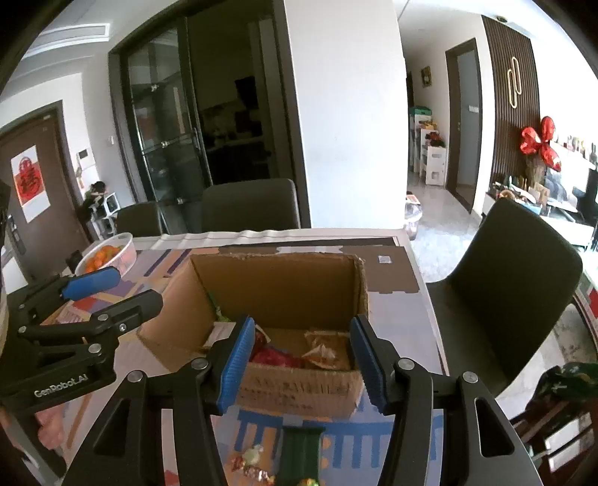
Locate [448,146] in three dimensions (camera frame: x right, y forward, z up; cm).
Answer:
(205.1, 248.9, 156.3)

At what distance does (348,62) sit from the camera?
85.9 centimetres

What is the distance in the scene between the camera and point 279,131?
130.6cm

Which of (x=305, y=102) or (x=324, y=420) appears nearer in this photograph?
(x=324, y=420)

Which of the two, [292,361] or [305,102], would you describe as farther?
[305,102]

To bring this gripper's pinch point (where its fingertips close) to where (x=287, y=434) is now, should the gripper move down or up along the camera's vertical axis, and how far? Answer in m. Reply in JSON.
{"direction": "down", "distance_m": 0.173}

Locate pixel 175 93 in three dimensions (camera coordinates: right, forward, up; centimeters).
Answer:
(-90.8, 115.3, 117.6)

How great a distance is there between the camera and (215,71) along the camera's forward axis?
124.2cm

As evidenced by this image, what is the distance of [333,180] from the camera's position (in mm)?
1275

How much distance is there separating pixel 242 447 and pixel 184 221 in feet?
6.435

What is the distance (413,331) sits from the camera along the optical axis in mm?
325

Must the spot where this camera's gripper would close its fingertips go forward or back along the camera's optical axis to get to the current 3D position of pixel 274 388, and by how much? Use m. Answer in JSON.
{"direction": "forward", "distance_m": 0.051}

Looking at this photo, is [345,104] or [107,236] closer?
[345,104]

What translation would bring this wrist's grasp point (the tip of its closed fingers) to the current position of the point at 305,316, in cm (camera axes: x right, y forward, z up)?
(0.3, 19.9, -4.9)

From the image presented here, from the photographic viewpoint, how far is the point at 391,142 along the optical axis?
42.74 inches

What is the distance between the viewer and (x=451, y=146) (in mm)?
2457

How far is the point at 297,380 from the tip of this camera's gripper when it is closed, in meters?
0.064

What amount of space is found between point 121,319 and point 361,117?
128.9cm

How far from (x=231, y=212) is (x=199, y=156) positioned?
3.222ft

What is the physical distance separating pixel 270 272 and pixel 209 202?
610 mm

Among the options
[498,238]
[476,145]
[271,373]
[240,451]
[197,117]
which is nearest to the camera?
[271,373]

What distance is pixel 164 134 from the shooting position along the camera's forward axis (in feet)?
4.459

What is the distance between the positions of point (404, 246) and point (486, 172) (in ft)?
6.969

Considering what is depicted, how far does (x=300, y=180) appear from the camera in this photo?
1.305 meters

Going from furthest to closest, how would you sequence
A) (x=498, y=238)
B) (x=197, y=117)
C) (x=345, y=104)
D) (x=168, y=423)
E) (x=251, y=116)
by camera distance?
(x=251, y=116) > (x=197, y=117) > (x=345, y=104) > (x=498, y=238) > (x=168, y=423)

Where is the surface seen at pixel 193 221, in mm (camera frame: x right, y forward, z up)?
(-931, 1808, 309)

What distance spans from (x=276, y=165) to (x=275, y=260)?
55.71 inches
